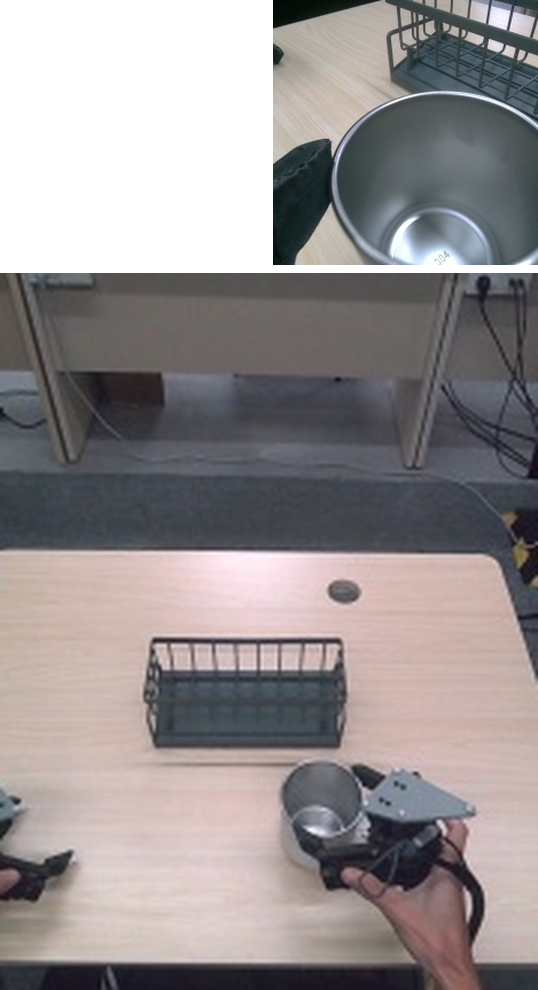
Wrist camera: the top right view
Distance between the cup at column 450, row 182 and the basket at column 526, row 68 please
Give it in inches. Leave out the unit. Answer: 7.4
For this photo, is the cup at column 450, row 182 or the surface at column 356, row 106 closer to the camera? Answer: cup at column 450, row 182
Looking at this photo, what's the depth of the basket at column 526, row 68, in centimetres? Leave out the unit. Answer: 25.2
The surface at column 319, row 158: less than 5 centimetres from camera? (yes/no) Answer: no
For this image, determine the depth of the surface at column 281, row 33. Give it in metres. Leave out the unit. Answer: 0.453
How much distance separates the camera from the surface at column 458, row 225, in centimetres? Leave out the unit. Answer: 12.1
